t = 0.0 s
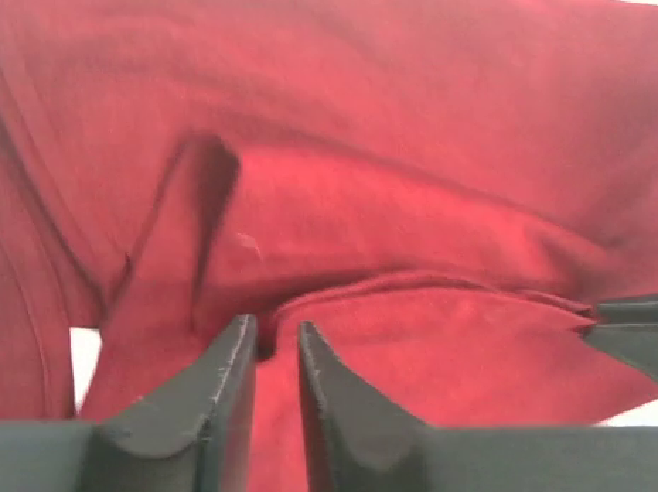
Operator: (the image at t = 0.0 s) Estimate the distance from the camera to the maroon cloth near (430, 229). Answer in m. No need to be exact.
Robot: 0.21 meters
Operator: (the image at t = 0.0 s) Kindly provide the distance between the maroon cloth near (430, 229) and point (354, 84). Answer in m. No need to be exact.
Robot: 0.06 meters
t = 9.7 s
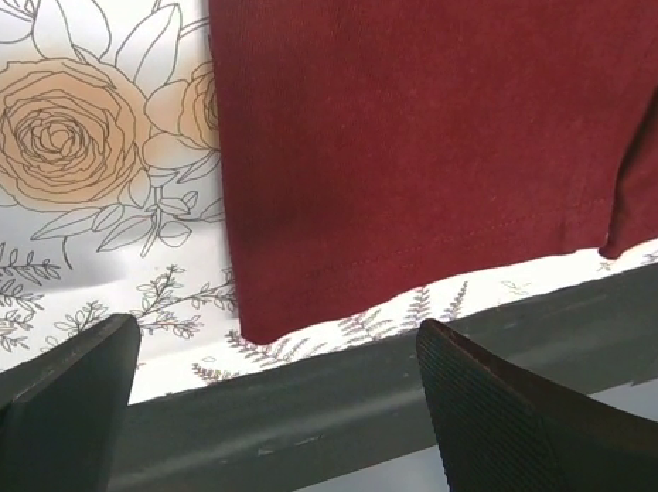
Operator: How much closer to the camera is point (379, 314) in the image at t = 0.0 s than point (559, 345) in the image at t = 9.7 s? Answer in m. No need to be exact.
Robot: 0.09 meters
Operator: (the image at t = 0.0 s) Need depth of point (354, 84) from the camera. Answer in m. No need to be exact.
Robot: 0.19 meters
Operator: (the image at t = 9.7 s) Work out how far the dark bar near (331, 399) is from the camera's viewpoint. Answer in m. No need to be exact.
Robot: 0.25 meters
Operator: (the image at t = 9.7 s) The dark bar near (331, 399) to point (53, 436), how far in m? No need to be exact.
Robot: 0.17 meters
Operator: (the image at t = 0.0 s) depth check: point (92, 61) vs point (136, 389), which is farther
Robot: Point (136, 389)
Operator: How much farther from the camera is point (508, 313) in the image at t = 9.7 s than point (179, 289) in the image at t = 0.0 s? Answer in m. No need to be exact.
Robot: 0.09 meters
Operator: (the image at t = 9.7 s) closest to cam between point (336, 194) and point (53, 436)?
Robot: Point (53, 436)
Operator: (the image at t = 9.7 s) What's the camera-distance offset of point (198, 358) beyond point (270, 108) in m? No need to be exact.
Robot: 0.07 meters
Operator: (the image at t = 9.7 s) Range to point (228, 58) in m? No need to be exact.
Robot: 0.12 meters
